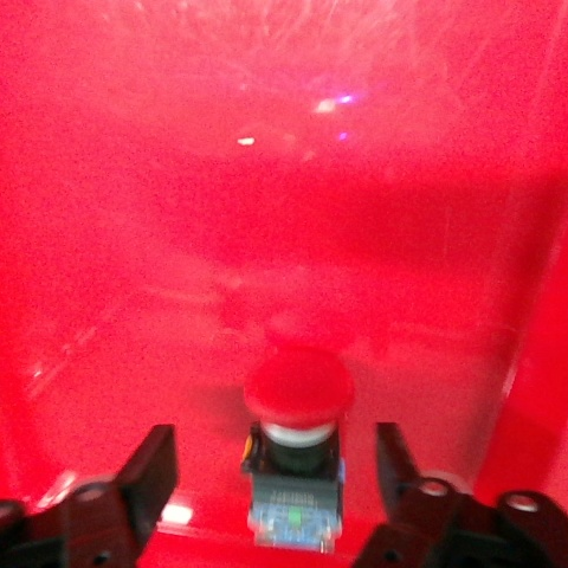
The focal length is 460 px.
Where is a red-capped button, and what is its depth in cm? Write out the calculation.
Pixel: (303, 387)
Edge pixels: (245, 388), (353, 388)
Span in the image = 353 - 245 = 108 px
Real span ≈ 3.8 cm
Depth = focal length × real span / span in the image = 460 × 3.8 / 108 = 16.2 cm
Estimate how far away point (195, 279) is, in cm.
17.0
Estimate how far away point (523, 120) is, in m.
0.14
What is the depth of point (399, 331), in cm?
17.0
